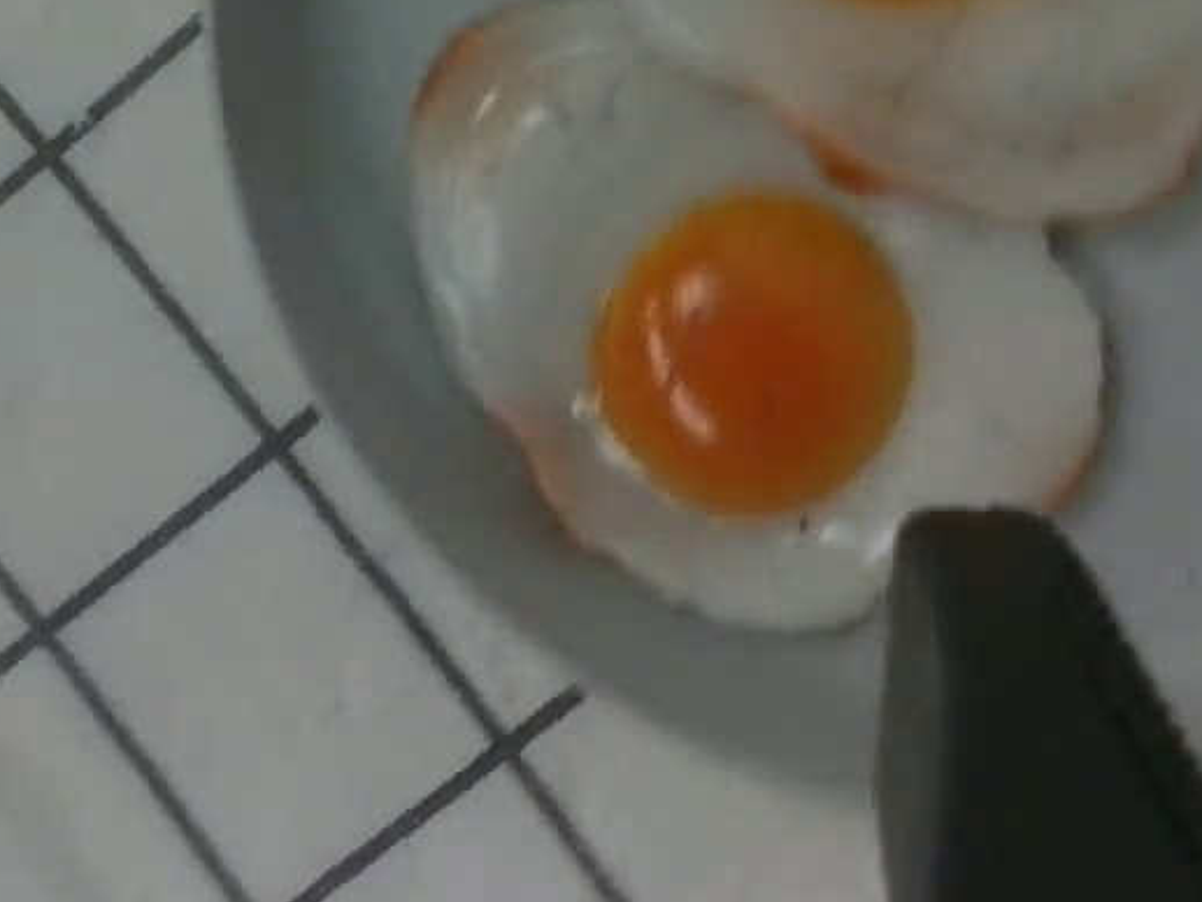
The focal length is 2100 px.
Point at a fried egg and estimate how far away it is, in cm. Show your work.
Position in the image: (773, 356)
Opposite edges: (602, 554), (813, 169)
Size in the image = √((813 − 602)² + (554 − 169)²) = 439 px
True size ≈ 5.6 cm
Distance from the camera = focal length × true size ÷ size in the image = 2100 × 5.6 ÷ 439 = 26.8 cm
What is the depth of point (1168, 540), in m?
0.265
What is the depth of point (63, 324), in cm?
28.8
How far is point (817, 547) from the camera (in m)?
0.267
